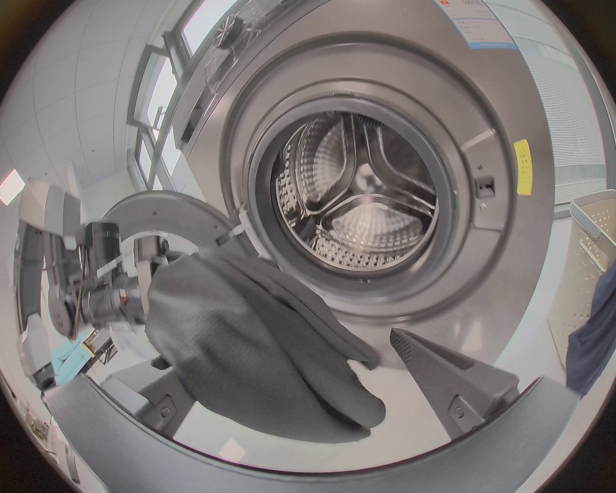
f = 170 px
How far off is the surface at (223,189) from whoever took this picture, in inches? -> 12.2
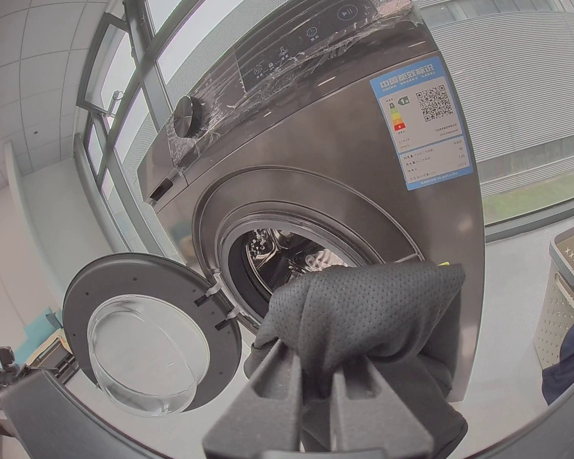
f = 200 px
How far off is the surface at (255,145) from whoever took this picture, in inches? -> 8.7
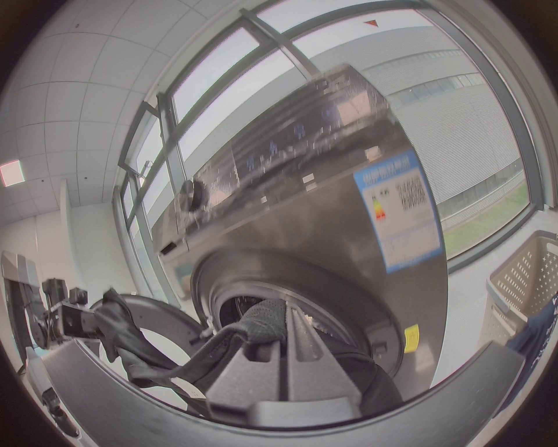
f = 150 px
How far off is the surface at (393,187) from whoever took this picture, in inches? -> 4.7
